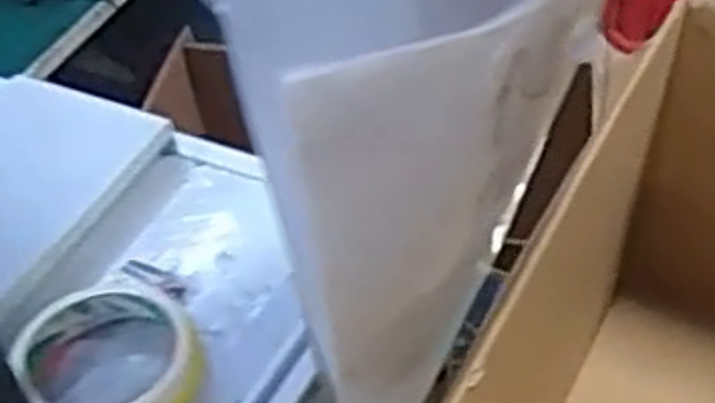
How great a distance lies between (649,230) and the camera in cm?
97.5

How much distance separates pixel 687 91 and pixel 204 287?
41.3cm

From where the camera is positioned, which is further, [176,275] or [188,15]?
[188,15]

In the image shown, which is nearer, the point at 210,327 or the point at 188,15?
the point at 210,327

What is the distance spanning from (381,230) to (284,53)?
0.122m

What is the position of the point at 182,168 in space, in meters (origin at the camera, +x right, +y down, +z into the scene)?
(-0.112, -0.021, 0.781)

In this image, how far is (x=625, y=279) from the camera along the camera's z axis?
1005 mm

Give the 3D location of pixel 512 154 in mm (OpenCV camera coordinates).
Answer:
(67, -20, 492)

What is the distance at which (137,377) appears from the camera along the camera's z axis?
2.225 ft

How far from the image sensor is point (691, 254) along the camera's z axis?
3.135ft

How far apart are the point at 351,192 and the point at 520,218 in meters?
0.273

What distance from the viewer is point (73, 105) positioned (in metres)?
0.799

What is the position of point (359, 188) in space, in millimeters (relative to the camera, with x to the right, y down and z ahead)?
(1, -5, 462)

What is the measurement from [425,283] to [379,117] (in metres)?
0.151

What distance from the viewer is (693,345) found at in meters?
0.974

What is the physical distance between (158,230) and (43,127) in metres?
0.118

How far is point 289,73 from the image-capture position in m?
0.395

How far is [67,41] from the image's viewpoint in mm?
1340

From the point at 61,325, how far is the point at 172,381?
80 millimetres

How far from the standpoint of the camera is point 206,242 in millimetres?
732
